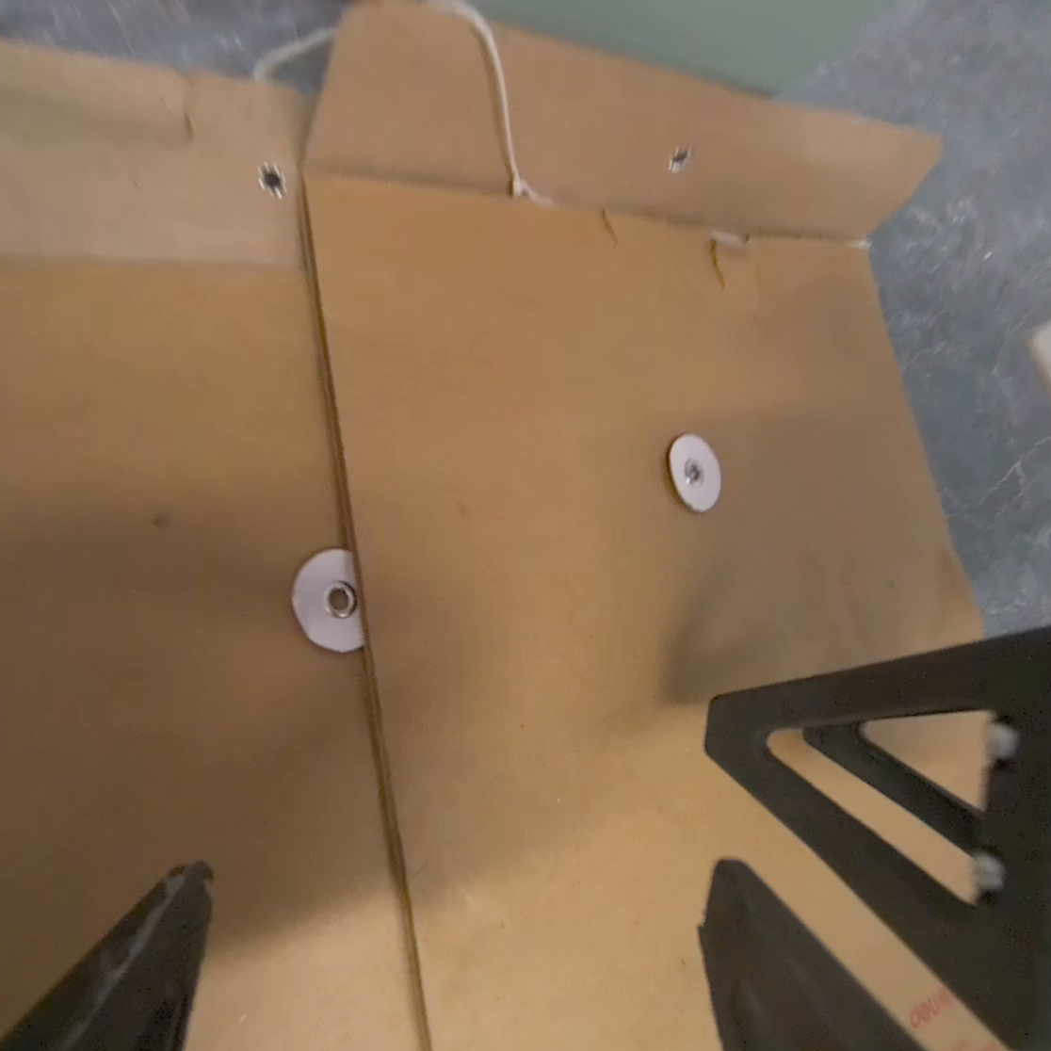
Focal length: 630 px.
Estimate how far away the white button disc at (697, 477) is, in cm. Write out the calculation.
Real size ≈ 2.5 cm
Edges: (683, 434), (708, 510)
Apparent size = √((708 - 683)² + (510 - 434)²) = 80 px
Distance from the camera = focal length × real size / apparent size = 630 × 2.5 / 80 = 19.7 cm
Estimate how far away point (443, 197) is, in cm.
20.0
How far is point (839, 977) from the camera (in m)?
0.071
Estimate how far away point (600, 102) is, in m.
0.186
